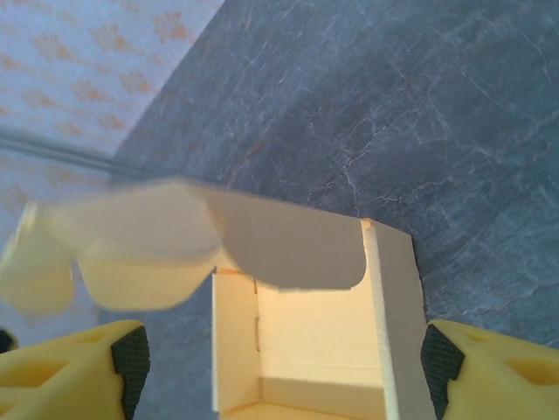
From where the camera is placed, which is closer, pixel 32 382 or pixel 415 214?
pixel 32 382

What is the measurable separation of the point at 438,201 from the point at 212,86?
338mm

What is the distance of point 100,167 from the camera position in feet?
2.593

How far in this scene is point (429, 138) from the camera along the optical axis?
0.199 m

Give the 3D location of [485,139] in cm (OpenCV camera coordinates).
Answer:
(10.5, -3.5, 17.5)

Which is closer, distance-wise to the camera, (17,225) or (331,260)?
(331,260)

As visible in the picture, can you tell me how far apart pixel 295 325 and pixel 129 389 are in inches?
7.04

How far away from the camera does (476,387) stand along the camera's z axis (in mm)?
68

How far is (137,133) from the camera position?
25.63 inches

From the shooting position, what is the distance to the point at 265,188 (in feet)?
1.021

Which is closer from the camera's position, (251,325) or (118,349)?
(118,349)

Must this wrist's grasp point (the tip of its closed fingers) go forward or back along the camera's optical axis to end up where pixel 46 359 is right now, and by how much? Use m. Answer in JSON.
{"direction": "back", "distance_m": 0.024}

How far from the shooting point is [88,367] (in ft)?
0.218

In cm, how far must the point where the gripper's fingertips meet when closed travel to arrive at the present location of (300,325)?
16.2

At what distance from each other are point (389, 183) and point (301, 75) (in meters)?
0.141

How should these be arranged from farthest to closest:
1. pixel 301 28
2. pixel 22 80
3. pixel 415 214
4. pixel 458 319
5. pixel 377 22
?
pixel 22 80
pixel 301 28
pixel 377 22
pixel 415 214
pixel 458 319

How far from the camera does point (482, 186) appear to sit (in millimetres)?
172

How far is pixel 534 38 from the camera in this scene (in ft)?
0.545

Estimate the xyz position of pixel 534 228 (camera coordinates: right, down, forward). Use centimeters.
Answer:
(11.3, 1.0, 15.3)

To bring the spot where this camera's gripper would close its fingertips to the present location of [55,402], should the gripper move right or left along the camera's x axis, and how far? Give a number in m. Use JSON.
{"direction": "left", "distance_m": 0.039}

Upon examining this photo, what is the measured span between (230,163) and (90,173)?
572mm

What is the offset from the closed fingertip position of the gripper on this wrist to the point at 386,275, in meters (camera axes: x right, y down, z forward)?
(0.050, -0.002, 0.071)

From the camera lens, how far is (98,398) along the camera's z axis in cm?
7.0

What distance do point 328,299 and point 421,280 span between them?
0.067 metres

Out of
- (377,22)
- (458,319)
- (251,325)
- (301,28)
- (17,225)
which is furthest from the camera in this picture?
(17,225)

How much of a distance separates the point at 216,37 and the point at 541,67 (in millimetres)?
393

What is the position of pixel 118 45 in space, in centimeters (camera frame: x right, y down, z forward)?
(-25.2, -24.6, 51.7)
